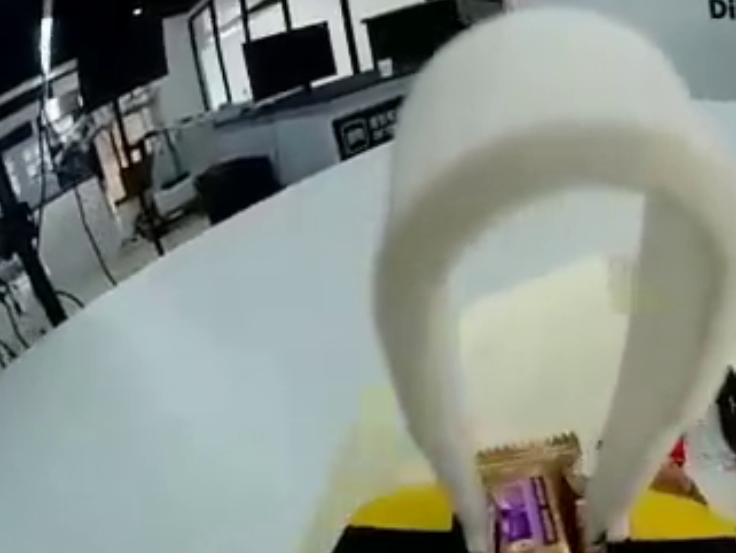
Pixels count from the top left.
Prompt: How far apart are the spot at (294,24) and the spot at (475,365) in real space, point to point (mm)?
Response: 4937 millimeters

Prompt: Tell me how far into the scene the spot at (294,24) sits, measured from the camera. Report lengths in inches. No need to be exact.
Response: 172 inches

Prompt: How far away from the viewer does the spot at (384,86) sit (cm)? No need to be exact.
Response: 199 centimeters

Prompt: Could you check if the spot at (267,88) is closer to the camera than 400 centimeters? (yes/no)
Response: Yes

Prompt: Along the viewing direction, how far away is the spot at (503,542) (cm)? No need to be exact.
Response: 9 centimeters

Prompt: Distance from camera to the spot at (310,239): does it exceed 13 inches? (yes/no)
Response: Yes

